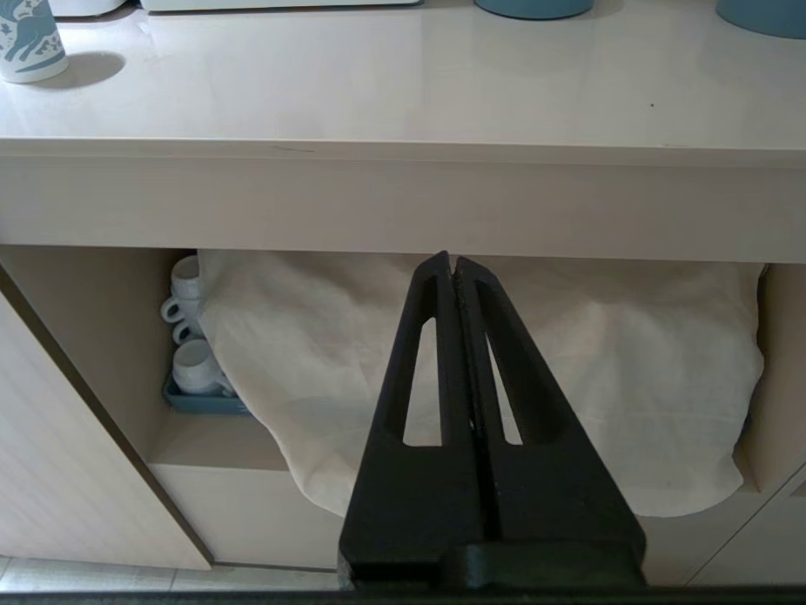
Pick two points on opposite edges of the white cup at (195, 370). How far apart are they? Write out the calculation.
Real span ≈ 7.5 cm
Edge pixels: (182, 345), (208, 392)
Span in pixels = sqrt((208 - 182)^2 + (392 - 345)^2) = 54 px
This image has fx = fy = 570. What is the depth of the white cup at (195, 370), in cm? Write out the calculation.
Distance from the camera = focal length * real span / span in pixels = 570 * 7.5 / 54 = 79.2 cm
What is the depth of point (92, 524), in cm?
88.4
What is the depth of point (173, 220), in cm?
44.8
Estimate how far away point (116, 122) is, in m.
0.409
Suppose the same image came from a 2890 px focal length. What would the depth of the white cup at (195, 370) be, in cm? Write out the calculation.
Distance from the camera = focal length * real span / span in pixels = 2890 * 7.5 / 54 = 401.4 cm
